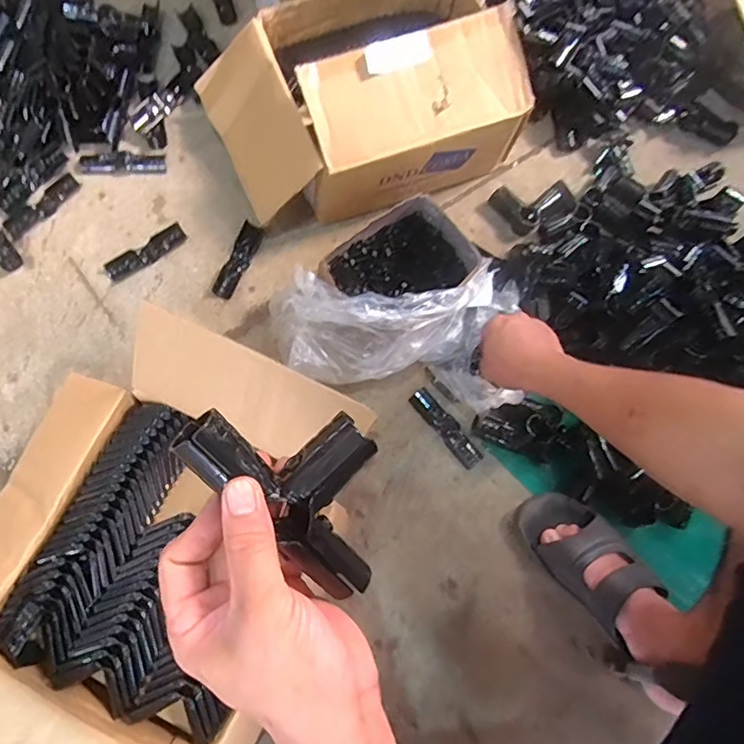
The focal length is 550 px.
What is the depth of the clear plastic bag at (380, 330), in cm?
72.0
